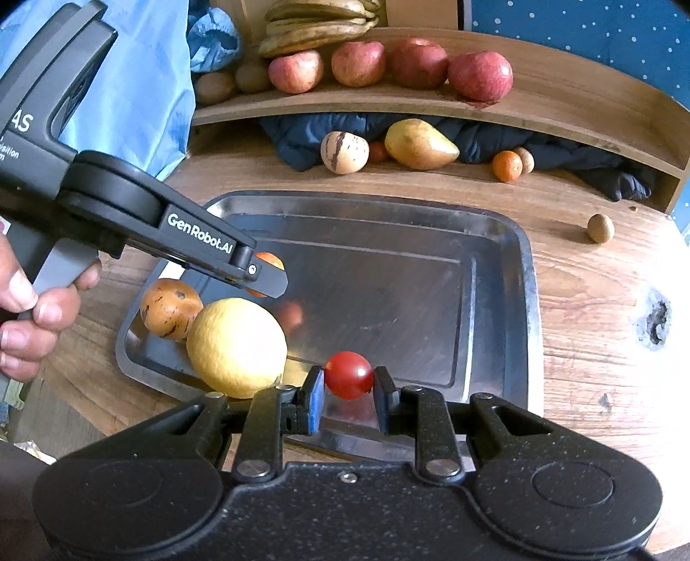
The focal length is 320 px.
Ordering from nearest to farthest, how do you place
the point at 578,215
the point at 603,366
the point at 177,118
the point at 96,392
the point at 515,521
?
the point at 515,521 < the point at 603,366 < the point at 96,392 < the point at 578,215 < the point at 177,118

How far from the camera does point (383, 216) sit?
10.44 inches

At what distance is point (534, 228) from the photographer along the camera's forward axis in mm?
248

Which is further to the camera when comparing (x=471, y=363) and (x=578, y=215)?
(x=578, y=215)

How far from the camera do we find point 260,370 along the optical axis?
161 millimetres

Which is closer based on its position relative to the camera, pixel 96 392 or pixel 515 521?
pixel 515 521

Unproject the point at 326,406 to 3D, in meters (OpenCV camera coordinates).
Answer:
(-0.014, 0.064, 0.181)

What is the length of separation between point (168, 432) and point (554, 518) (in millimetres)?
87

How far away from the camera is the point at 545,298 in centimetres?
20.5

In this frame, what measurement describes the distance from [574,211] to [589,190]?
2.35 inches

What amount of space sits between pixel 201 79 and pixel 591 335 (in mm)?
528

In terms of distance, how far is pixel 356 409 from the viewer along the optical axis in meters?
0.178

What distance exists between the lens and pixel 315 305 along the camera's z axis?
8.93 inches

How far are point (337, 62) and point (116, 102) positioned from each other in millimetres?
286

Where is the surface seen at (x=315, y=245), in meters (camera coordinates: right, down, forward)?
(-0.029, -0.043, 0.261)

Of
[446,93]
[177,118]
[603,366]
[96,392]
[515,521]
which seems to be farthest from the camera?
[177,118]

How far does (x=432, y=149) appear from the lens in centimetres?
28.2

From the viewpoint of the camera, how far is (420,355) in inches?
7.68

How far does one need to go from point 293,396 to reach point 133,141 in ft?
1.315

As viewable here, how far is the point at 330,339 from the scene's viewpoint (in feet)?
0.686

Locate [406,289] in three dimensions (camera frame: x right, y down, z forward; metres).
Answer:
(0.040, -0.005, 0.225)

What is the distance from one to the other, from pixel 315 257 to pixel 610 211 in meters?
0.313

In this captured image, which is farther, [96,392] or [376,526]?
[96,392]
